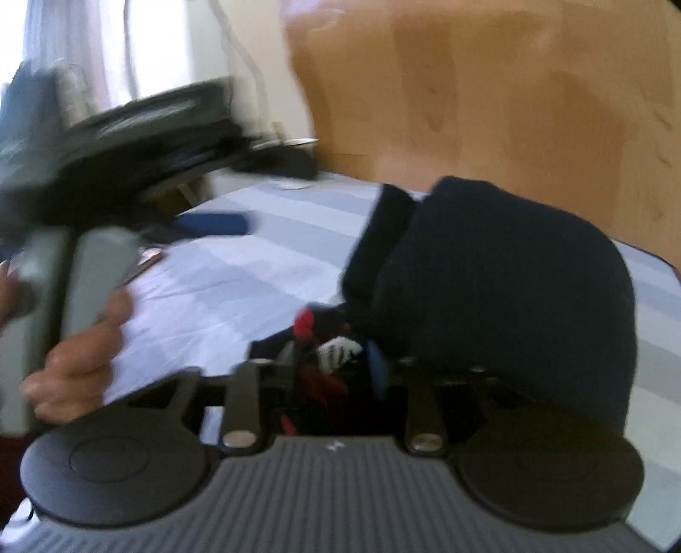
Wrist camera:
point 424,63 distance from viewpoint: 37.3 cm
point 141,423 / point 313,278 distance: 25.0 cm
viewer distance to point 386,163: 51.8 cm
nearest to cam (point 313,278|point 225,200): point 313,278
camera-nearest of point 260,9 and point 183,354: point 183,354
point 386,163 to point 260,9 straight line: 43.3 cm
